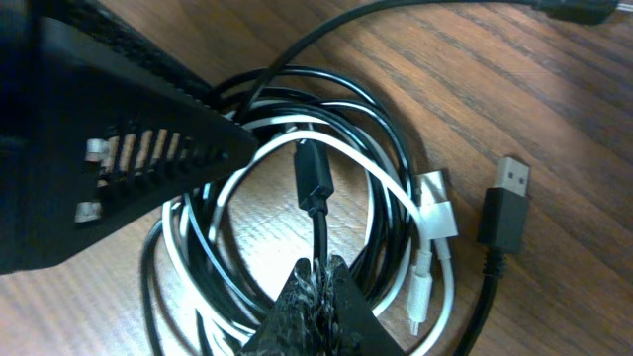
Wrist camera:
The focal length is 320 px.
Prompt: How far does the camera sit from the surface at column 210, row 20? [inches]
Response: 6.8 in

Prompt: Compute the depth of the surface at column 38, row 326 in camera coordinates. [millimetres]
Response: 177 mm

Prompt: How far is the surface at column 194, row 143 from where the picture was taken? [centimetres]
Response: 11.3 cm

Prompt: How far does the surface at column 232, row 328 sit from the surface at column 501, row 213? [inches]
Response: 4.6 in

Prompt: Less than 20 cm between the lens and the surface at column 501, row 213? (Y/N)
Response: Y

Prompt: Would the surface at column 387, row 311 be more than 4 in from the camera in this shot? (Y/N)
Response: Y

